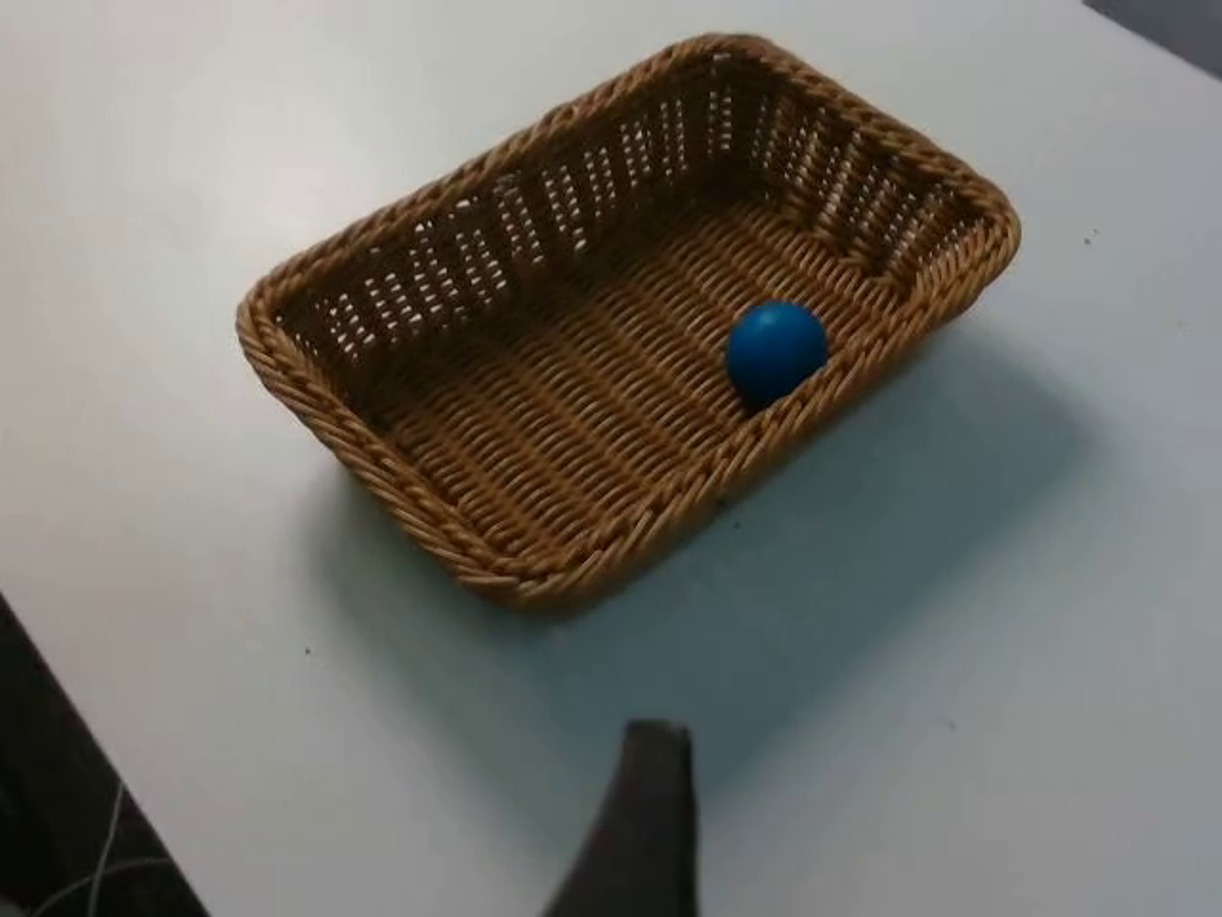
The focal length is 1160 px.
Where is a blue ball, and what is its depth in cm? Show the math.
Pixel: (778, 342)
Edge pixels: (730, 374), (819, 322)
Apparent span = √((819 - 730)² + (374 - 322)²) = 103 px
Real span ≈ 4.2 cm
Depth = focal length · real span / apparent span = 1160 · 4.2 / 103 = 47.3 cm
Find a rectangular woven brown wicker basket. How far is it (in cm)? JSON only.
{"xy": [499, 344], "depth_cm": 52.9}
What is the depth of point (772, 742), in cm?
42.8
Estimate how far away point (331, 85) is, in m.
0.652
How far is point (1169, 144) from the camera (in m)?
0.636
